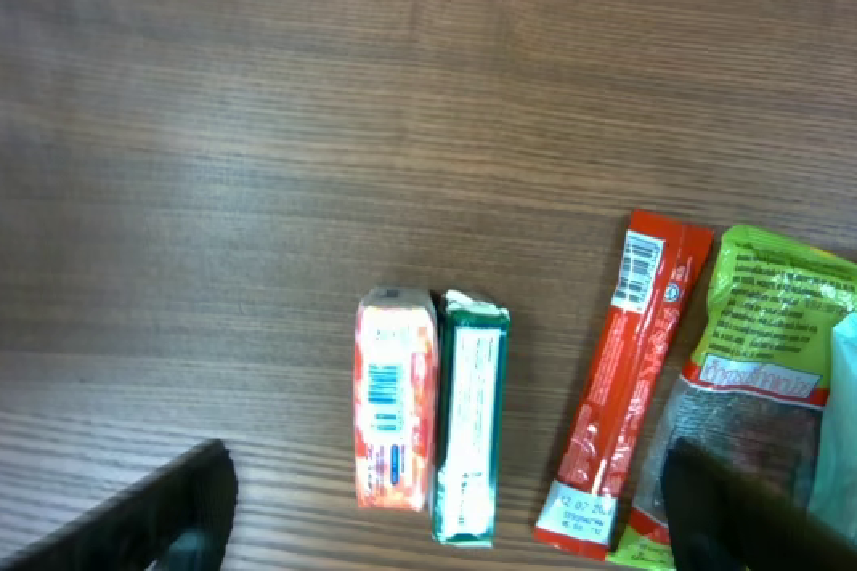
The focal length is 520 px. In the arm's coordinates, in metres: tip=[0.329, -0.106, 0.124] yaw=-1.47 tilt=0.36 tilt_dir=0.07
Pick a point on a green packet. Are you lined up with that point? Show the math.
Green packet: at (474, 324)
Spot straight below the gripper: (446, 348)
Offset right in the picture ≈ 0.010 m
Offset up in the picture ≈ 0.009 m
Picture right, in the arm's axes = (cos(yaw), sin(yaw)) = (cos(-1.47), sin(-1.47)) = (0.101, -0.995)
Picture up, in the arm's axes = (-sin(yaw), cos(yaw)) = (0.995, 0.101)
Move = offset right × picture right + offset up × picture up = 0.010 × (0.101, -0.995) + 0.009 × (0.995, 0.101) = (0.010, -0.009) m
Goal = tip + move = (0.329, -0.106) + (0.010, -0.009) = (0.339, -0.115) m
Length of the move = √(0.010² + (-0.009)²) = 0.013 m
Lined up (within 0.02 m)? 0.013 < 0.02, so yes
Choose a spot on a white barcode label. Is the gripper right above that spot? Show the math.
White barcode label: at (641, 252)
Spot straight below the gripper: (446, 348)
Offset right in the picture ≈ 0.082 m
Offset up in the picture ≈ 0.036 m
Picture right, in the arm's axes = (cos(yaw), sin(yaw)) = (cos(-1.47), sin(-1.47)) = (0.101, -0.995)
Picture up, in the arm's axes = (-sin(yaw), cos(yaw)) = (0.995, 0.101)
Move = offset right × picture right + offset up × picture up = 0.082 × (0.101, -0.995) + 0.036 × (0.995, 0.101) = (0.044, -0.078) m
Goal = tip + move = (0.329, -0.106) + (0.044, -0.078) = (0.373, -0.184) m
Length of the move = √(0.044² + (-0.078)²) = 0.090 m
Lined up (within 0.02 m)? 0.090 ≥ 0.02, so no
